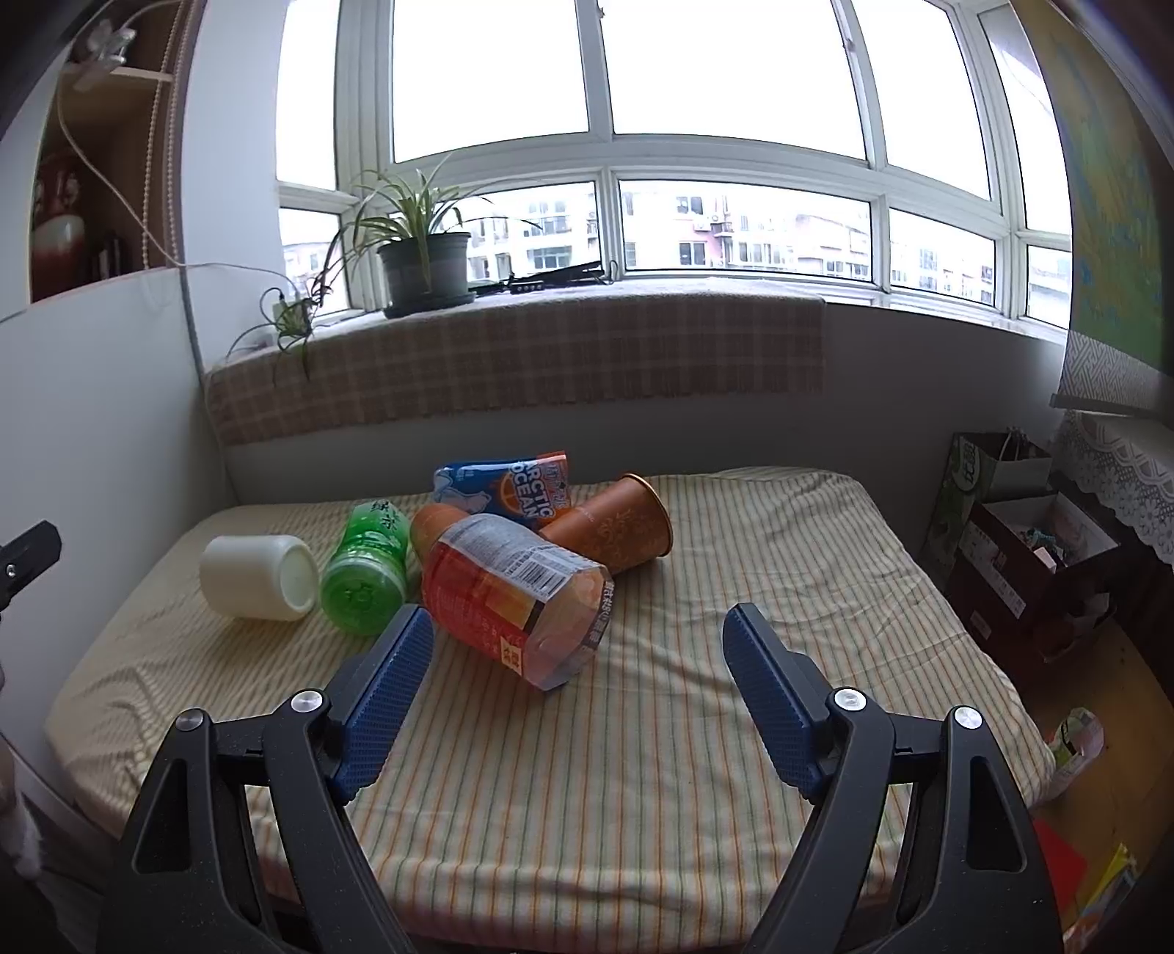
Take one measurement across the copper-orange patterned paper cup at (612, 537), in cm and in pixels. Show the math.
Real size ≈ 5.9 cm
Endpoints: (588, 499), (632, 567)
Apparent size = √((632 - 588)² + (567 - 499)²) = 81 px
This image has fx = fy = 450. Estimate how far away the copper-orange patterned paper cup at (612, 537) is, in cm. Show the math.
Depth = focal length · real size / apparent size = 450 · 5.9 / 81 = 32.8 cm
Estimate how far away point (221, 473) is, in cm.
59.5
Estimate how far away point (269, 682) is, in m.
0.250
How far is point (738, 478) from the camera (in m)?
0.452
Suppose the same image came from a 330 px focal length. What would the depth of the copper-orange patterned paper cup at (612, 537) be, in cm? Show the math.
Depth = focal length · real size / apparent size = 330 · 5.9 / 81 = 24.0 cm
